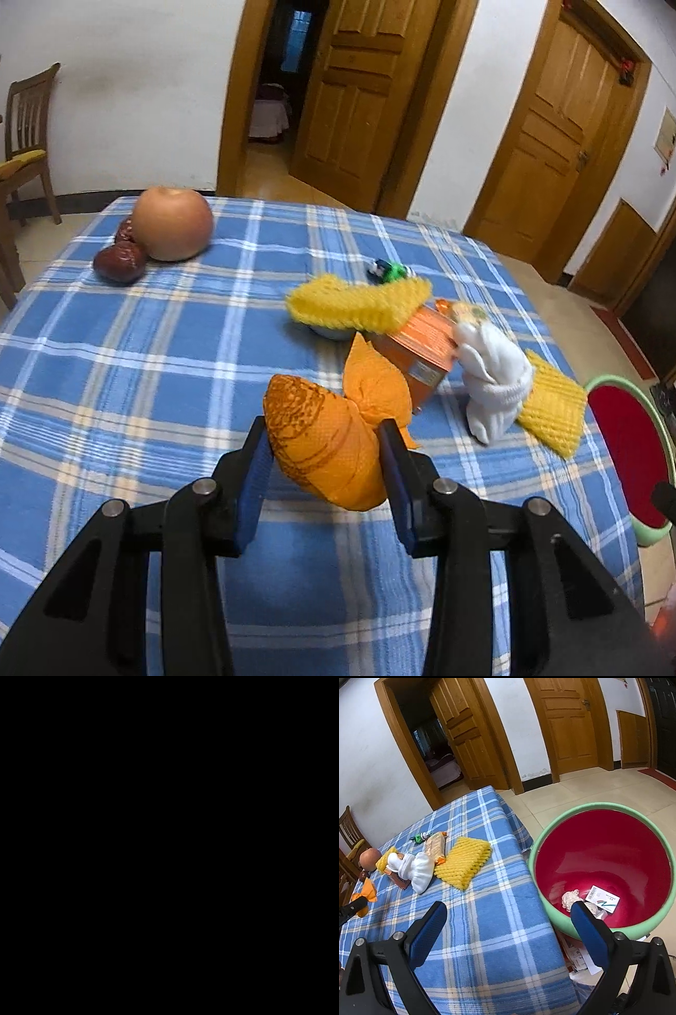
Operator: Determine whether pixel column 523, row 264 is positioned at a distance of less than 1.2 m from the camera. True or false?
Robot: False
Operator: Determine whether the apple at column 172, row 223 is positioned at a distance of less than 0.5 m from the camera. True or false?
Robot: True
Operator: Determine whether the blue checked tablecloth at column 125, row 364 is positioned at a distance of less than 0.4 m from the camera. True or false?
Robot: True
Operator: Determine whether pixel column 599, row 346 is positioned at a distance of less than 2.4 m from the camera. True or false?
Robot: True
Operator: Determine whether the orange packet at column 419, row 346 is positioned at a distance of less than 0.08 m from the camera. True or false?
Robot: False
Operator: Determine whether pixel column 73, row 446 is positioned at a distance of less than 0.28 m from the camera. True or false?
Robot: True
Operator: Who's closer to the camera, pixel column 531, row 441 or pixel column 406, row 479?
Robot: Pixel column 406, row 479
